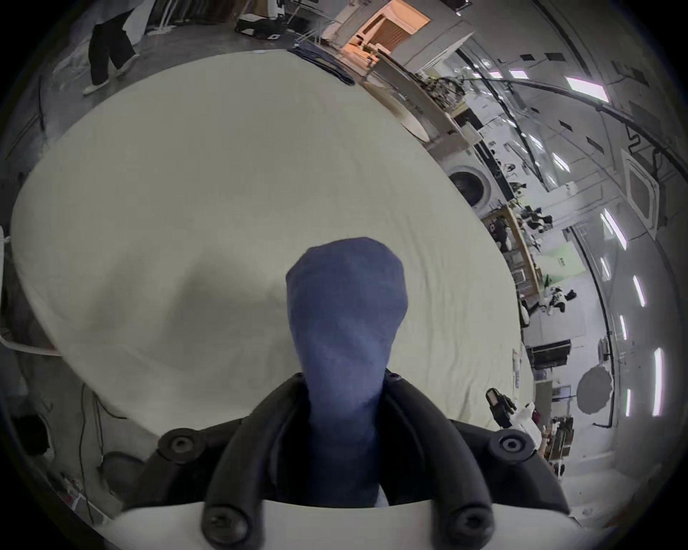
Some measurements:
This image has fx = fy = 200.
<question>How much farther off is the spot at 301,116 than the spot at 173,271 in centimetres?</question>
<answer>17.0 cm</answer>
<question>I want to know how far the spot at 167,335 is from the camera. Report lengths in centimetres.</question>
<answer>13.4 cm</answer>
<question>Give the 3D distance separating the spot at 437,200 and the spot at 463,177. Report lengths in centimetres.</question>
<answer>102.0 cm</answer>
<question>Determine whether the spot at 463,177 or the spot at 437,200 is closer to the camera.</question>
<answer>the spot at 437,200</answer>
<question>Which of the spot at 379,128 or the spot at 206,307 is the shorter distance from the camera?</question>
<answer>the spot at 206,307</answer>
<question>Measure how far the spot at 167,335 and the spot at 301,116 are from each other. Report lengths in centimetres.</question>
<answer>42.3 cm</answer>
